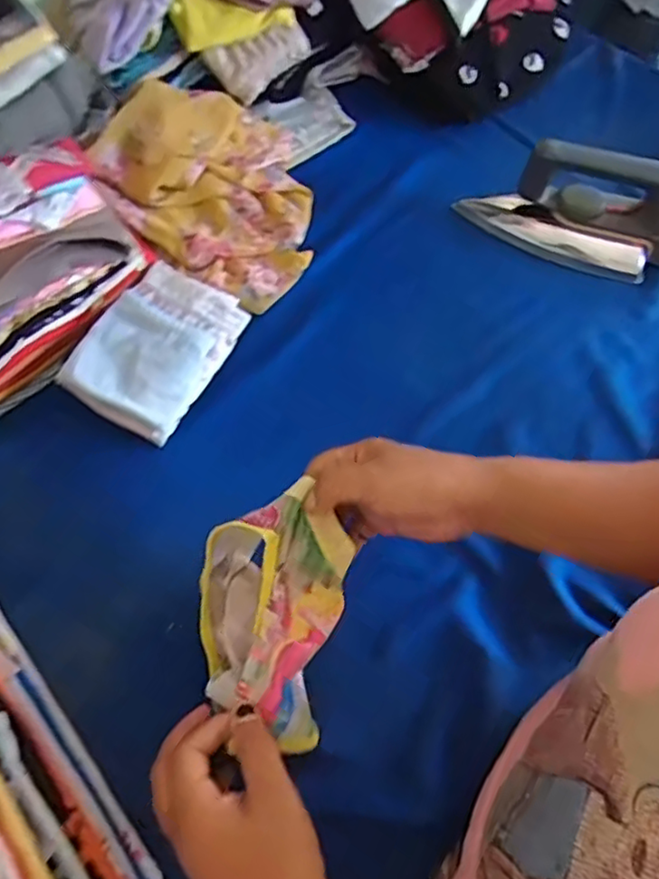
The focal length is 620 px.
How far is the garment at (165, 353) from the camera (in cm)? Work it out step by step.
Edge pixels: (201, 282), (103, 417)
True size ≈ 15.2 cm
Size in pixels = sqrt((201 - 103)^2 + (417 - 282)^2) = 167 px
Distance from the camera = focal length * true size / size in pixels = 620 * 15.2 / 167 = 56.4 cm
